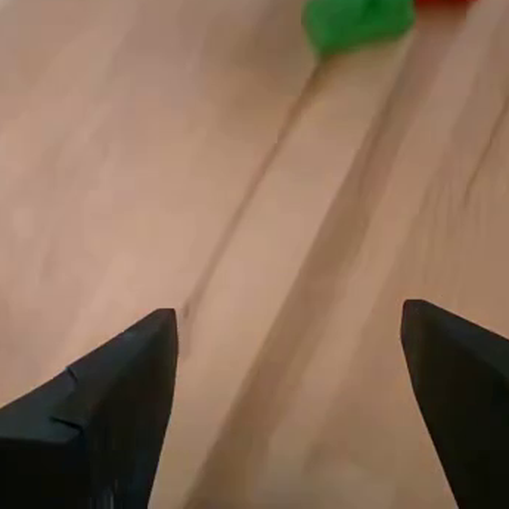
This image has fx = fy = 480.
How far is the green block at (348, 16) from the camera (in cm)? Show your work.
Actual size ~ 6.8 cm
Endpoints: (303, 16), (413, 16)
Size in the image = 413 - 303 = 110 px
Distance from the camera = focal length * actual size / size in the image = 480 * 6.8 / 110 = 29.7 cm
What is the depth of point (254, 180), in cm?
28.2
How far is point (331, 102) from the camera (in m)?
0.300
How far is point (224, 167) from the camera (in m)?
0.282
